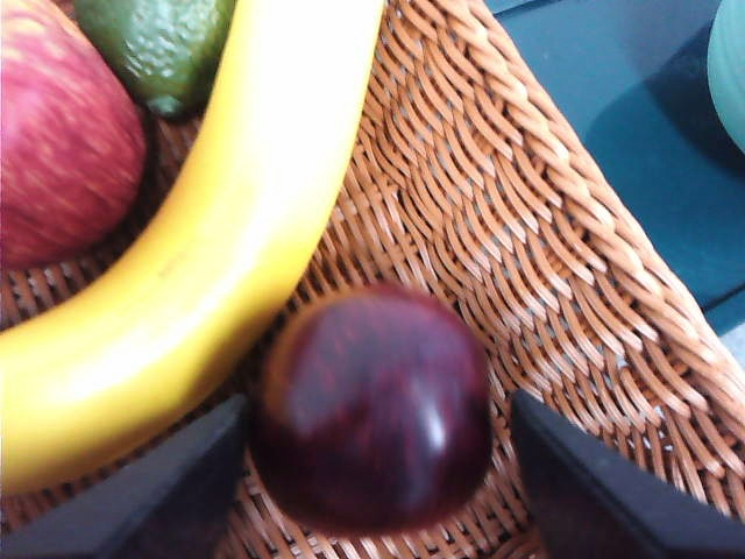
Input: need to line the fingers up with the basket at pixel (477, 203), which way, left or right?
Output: right
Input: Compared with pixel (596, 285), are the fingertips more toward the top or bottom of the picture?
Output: bottom
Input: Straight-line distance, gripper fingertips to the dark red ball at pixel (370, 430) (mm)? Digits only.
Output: 15
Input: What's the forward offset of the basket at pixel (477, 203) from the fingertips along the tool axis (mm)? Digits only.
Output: 52
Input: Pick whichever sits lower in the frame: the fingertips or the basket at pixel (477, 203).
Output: the fingertips
